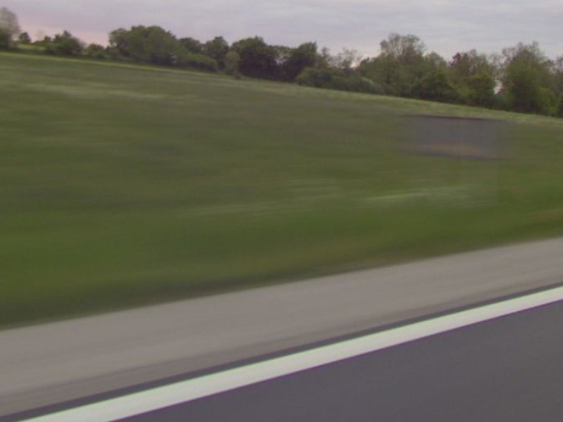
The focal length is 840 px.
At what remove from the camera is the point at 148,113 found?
3927 cm

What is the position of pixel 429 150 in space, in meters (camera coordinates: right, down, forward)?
(2.84, -1.15, 16.56)

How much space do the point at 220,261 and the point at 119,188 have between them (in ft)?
26.0

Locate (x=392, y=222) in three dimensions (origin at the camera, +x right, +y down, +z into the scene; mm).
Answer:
(1517, 136, 11950)

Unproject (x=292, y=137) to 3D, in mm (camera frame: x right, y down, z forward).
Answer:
(435, -2980, 35585)

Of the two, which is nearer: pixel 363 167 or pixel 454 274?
pixel 454 274

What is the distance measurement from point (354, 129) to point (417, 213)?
32276 millimetres

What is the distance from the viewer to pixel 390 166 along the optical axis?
2794cm

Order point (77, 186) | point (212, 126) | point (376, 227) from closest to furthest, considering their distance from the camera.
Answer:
point (376, 227)
point (77, 186)
point (212, 126)

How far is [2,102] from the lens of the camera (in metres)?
38.4

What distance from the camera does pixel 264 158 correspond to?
2680cm

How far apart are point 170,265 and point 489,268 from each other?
3.63 m

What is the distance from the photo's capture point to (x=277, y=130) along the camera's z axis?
35611 millimetres

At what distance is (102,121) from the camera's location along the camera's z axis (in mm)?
33229

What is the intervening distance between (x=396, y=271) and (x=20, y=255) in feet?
13.1

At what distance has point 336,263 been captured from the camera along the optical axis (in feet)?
31.8

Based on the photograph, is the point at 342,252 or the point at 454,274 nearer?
the point at 454,274

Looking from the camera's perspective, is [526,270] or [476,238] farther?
[476,238]

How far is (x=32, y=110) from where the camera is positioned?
114 ft

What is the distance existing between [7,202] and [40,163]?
23.6 feet

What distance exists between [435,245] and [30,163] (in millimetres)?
13374

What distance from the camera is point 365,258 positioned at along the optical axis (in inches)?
398

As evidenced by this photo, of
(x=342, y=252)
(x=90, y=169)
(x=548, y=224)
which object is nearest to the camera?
(x=342, y=252)
